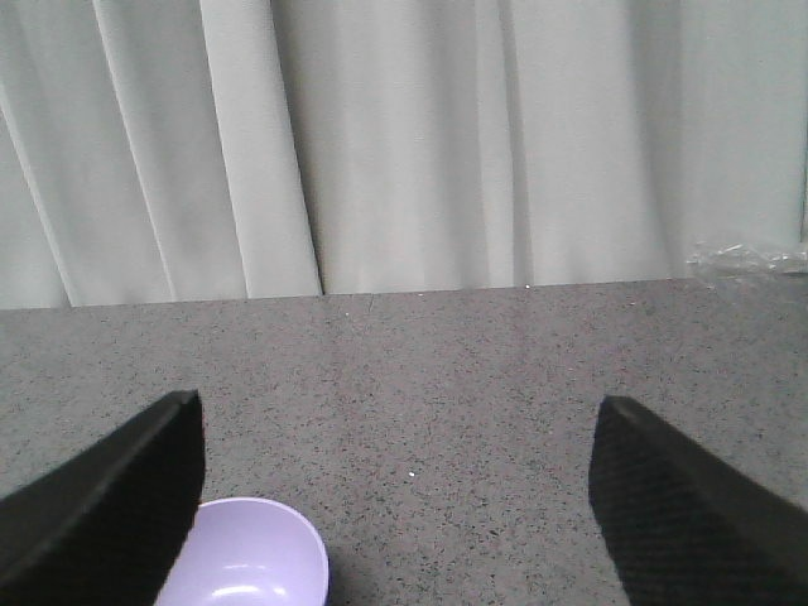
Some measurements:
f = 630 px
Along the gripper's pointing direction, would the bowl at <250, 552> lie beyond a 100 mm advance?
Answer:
yes
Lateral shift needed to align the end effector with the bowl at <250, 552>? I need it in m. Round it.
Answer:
left 0.09
